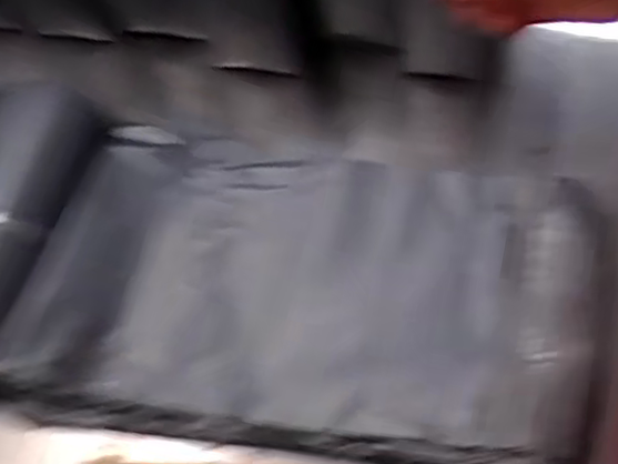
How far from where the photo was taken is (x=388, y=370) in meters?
0.520

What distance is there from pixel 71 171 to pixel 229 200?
4.66 inches

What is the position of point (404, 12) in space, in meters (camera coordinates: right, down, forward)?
(0.087, -0.196, 0.641)

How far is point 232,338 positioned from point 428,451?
0.170 m

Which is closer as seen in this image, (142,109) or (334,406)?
(334,406)

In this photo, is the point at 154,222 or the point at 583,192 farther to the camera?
the point at 154,222

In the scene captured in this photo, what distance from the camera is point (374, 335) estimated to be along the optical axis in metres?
0.537

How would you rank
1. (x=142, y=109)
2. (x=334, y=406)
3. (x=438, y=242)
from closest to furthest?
1. (x=334, y=406)
2. (x=438, y=242)
3. (x=142, y=109)

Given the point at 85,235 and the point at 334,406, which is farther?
the point at 85,235

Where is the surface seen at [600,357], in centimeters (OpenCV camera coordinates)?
(21.1, 9.2, 48.7)

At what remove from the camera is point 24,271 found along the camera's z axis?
57.3 centimetres

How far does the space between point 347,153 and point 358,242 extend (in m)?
0.192

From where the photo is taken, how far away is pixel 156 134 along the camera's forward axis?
0.647 meters

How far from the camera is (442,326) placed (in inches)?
21.00

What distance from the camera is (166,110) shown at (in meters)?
0.824

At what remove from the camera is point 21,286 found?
1.865 ft

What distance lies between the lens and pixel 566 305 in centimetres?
51.3

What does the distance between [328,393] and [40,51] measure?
475 millimetres

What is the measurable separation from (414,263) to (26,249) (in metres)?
0.280

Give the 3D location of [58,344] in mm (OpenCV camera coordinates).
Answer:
(-168, 79, 555)

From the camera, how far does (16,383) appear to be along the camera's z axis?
1.799 feet

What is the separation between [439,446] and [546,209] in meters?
0.205

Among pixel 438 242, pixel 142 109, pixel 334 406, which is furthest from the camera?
pixel 142 109
